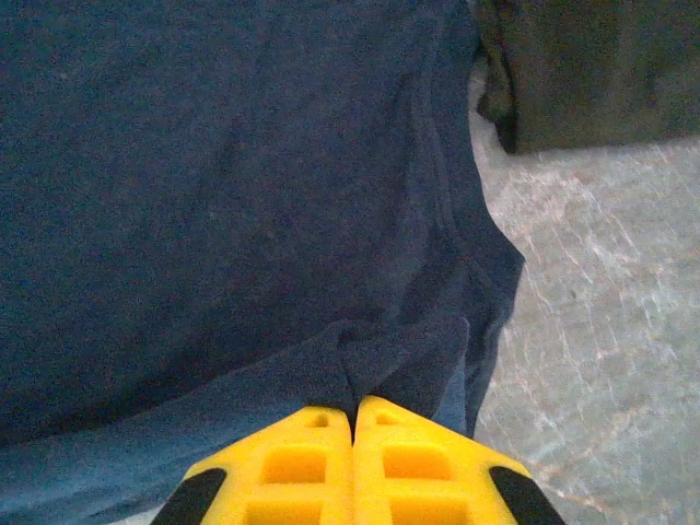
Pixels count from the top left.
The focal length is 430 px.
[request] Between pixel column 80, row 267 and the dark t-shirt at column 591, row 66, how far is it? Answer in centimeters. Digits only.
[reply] 30
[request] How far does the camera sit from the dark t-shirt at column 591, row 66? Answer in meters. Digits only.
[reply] 0.22
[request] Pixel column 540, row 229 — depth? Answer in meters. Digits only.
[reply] 0.26
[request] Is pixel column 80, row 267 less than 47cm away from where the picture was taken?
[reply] Yep
